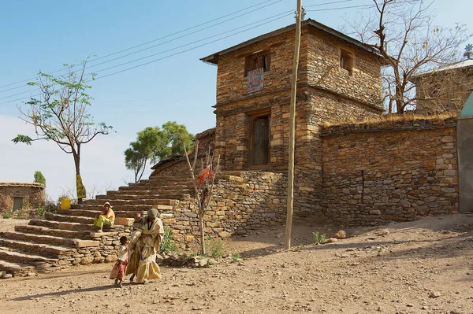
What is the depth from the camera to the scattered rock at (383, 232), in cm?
1046.1
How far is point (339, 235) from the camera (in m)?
11.10
